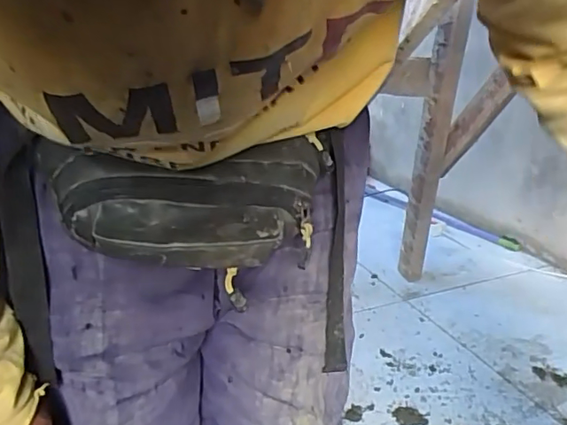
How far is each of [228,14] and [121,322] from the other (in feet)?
0.982

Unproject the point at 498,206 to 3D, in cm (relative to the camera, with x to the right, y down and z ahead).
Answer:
(69.1, -1.9, 168.1)

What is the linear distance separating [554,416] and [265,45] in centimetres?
96.4

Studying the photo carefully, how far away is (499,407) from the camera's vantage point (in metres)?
0.955

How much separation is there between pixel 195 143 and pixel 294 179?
11.2 centimetres

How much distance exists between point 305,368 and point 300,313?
0.052 metres

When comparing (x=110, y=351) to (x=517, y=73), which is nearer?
(x=517, y=73)

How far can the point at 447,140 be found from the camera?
1.211 metres

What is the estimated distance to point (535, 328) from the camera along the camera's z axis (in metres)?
1.197

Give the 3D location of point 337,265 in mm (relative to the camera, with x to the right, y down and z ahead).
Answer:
(50, 48, 488)

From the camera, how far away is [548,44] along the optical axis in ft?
1.121

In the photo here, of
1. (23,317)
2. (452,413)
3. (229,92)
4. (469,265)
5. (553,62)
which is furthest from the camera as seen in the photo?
(469,265)

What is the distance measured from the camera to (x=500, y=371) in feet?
3.472

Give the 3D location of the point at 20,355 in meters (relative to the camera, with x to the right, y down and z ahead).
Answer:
(-0.195, 0.107, 0.408)

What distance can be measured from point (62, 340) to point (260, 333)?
162 millimetres

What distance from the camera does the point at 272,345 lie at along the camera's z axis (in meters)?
0.483

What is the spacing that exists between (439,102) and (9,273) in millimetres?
974

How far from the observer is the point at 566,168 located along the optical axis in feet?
4.672

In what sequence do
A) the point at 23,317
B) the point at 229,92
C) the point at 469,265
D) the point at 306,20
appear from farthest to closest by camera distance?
the point at 469,265 → the point at 23,317 → the point at 229,92 → the point at 306,20

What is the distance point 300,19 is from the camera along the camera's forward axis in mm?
233

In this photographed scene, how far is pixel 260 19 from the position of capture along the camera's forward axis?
0.222m

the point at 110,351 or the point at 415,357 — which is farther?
the point at 415,357

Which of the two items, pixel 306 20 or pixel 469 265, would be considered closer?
pixel 306 20
